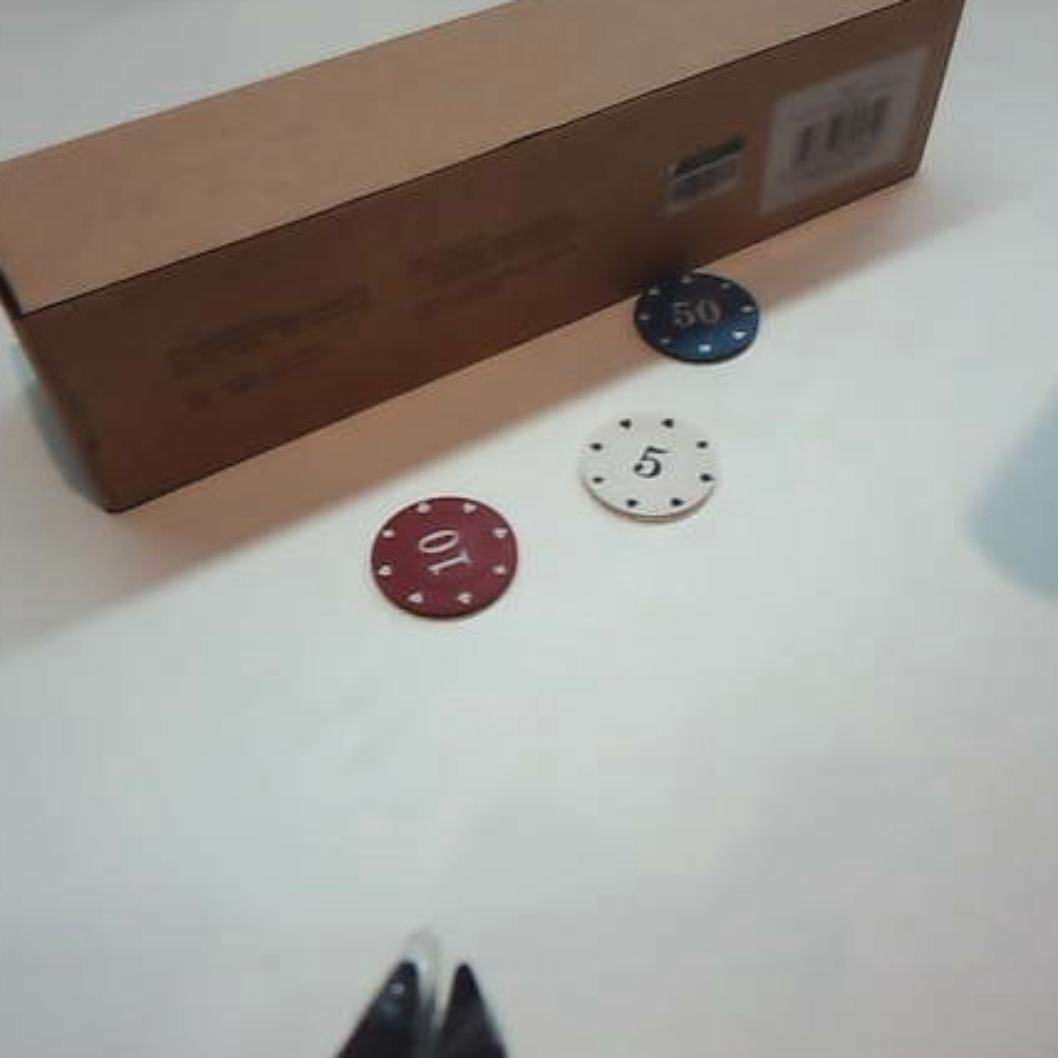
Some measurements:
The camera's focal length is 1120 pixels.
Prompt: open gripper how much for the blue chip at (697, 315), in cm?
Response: That'd be about 3.8 centimetres.

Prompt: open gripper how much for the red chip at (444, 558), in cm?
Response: That'd be about 3.7 centimetres.

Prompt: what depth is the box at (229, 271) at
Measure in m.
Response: Around 0.271 metres.

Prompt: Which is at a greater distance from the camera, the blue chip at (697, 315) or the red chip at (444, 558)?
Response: The blue chip, it's more distant.

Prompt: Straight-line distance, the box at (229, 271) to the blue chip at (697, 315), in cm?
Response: Estimated: 14.4 centimetres.

